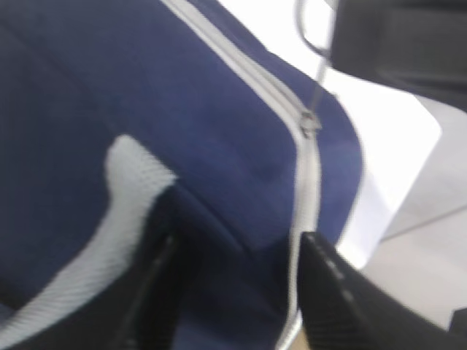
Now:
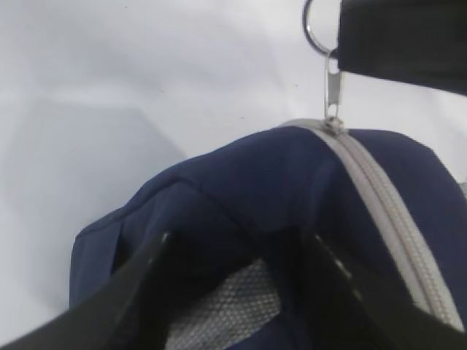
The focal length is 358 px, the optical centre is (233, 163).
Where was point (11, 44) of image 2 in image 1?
out of view
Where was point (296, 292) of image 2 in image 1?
moved
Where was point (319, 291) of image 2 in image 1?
on the gripper
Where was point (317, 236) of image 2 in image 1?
on the gripper
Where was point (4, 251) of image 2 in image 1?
out of view
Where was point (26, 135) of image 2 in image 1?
out of view
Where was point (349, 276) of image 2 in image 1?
on the gripper
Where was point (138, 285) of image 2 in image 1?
on the gripper
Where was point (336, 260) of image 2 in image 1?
on the gripper
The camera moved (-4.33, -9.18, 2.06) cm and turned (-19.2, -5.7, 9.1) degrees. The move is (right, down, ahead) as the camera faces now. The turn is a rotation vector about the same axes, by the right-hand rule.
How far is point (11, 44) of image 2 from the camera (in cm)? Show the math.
Same point in image 1: out of view, so can't triangulate
Estimated depth ≈ 28.0 cm
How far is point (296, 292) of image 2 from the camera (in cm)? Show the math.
Same point in image 1: it moved, so can't triangulate
Estimated depth ≈ 10.9 cm
